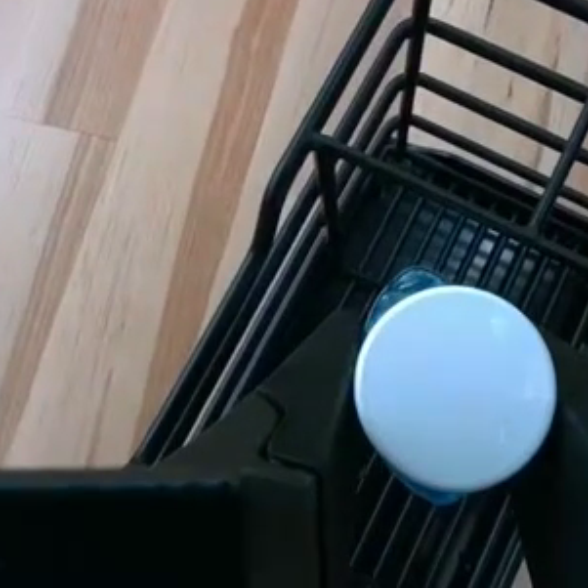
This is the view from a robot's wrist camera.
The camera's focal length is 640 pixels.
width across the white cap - 24 mm.
